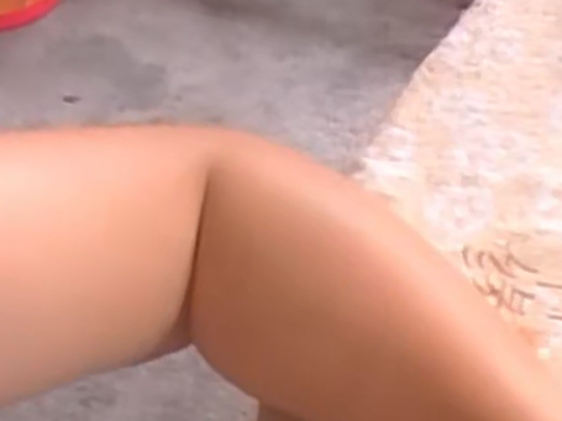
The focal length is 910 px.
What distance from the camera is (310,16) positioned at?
5.695 ft

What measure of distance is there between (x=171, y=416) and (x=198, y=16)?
813mm

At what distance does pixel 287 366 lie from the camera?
0.303m

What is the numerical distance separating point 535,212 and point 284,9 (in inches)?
55.35

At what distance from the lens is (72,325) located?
0.291 metres

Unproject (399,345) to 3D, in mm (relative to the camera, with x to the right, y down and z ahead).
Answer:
(36, 41, 277)

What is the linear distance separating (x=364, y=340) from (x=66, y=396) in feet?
3.235

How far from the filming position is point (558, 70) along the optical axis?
45.1cm

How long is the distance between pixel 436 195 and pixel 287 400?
125 millimetres

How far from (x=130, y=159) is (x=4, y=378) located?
3.20 inches

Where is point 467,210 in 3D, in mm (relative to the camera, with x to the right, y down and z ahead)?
(80, 0, 386)

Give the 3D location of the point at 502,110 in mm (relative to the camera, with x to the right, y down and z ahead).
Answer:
(107, -48, 431)

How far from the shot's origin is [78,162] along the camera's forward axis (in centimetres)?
31.4

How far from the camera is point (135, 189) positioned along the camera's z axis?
317 millimetres

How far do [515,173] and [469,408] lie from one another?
0.540ft

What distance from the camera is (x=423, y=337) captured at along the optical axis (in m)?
0.277

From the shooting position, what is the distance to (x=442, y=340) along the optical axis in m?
0.275

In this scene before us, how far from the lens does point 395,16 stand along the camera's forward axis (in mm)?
1760
